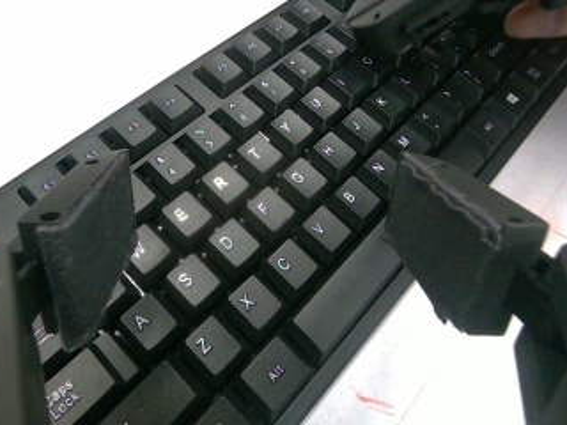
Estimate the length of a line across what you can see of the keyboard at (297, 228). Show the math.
Actual size: about 13.0 cm
Edges: (189, 64), (368, 335)
Size in pixels = sqrt((368 - 189)^2 + (335 - 64)^2) = 325 px
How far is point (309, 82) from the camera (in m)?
0.17
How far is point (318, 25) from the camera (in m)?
0.18
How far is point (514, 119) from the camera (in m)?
0.17
